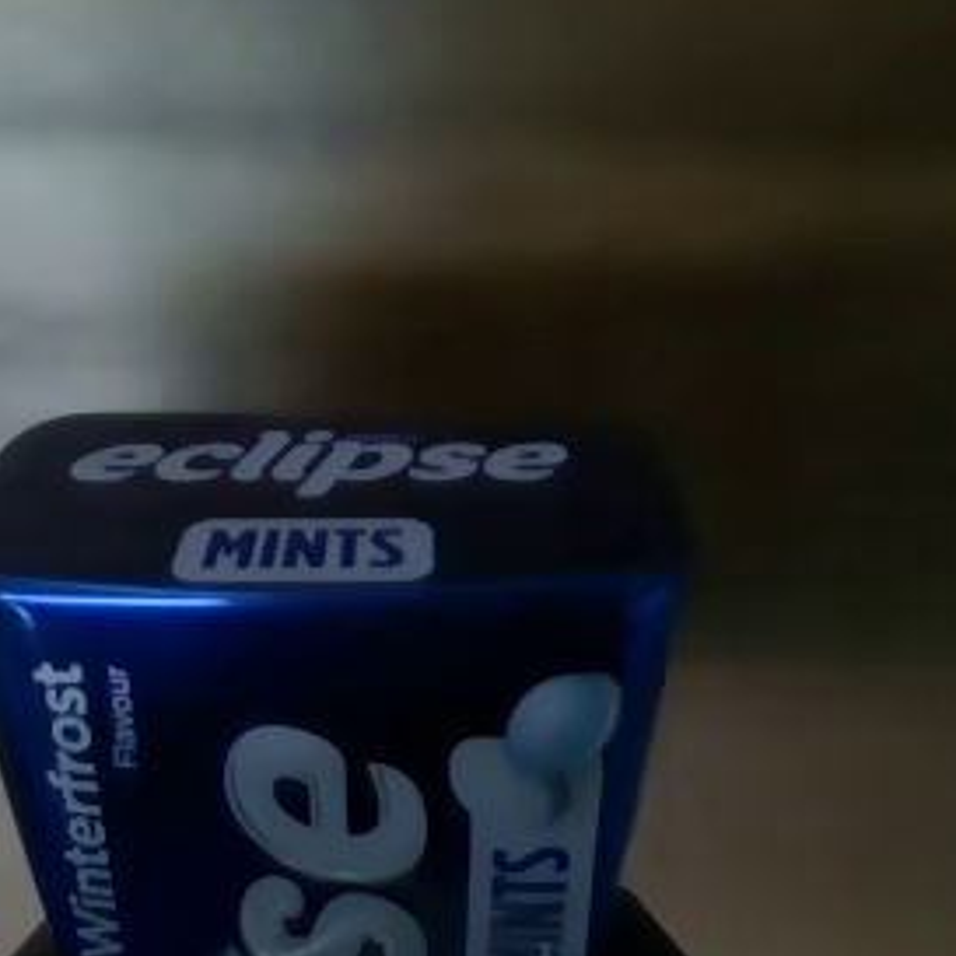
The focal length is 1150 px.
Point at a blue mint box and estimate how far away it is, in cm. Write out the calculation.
Location: (320, 621)
Endpoints: (8, 787), (635, 787)
Size in pixels = 635 - 8 = 627 px
Actual size ≈ 3.5 cm
Distance = focal length × actual size / size in pixels = 1150 × 3.5 / 627 = 6.4 cm
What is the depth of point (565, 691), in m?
0.06
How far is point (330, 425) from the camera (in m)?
0.08
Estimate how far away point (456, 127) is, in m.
0.11
